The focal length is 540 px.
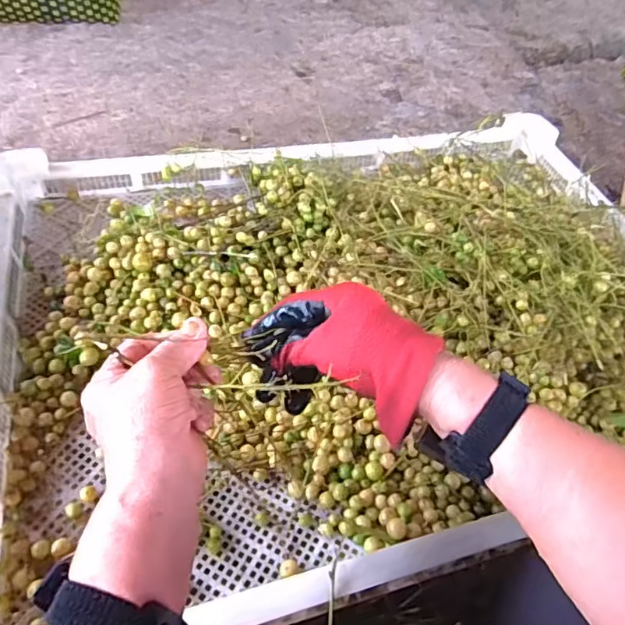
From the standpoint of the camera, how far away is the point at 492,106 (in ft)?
5.610

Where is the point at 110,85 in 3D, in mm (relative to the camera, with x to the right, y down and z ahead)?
(-573, -649, 1560)

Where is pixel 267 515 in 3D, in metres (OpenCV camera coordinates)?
(-0.038, 0.180, 0.485)

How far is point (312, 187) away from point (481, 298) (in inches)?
10.34

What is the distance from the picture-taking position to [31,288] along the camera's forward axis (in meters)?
0.623

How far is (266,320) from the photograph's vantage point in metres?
0.400

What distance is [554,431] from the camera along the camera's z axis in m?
0.323

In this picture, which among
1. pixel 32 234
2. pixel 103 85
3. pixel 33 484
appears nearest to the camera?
pixel 33 484

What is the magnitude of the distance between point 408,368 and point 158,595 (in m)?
0.188

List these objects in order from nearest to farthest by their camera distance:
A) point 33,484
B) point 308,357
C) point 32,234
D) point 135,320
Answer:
point 308,357 < point 33,484 < point 135,320 < point 32,234

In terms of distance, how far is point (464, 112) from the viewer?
5.409 feet

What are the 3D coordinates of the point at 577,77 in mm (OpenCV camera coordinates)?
(944, -835, 1874)

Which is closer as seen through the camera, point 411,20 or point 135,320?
point 135,320

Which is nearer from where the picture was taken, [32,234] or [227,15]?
[32,234]

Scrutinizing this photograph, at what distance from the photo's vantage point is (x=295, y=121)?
1506 millimetres

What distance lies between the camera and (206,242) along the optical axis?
2.133 ft

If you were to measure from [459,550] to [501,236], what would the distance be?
39.1 cm

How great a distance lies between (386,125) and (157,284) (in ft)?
3.541

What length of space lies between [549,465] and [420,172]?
0.600 m

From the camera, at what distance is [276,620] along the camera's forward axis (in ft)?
1.413

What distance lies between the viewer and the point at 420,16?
6.653 feet

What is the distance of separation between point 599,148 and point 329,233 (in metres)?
1.483

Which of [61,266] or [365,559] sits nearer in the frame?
[365,559]
